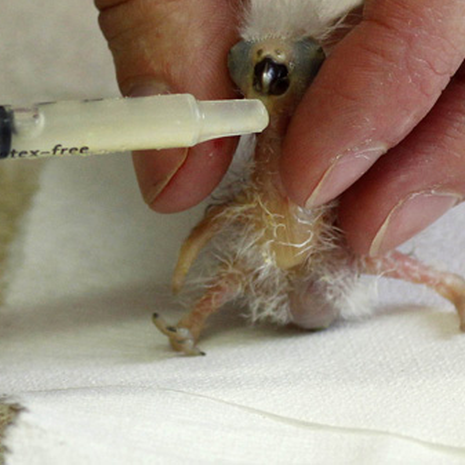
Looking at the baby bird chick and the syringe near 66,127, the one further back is the baby bird chick.
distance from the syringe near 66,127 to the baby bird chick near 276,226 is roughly 5.7 centimetres
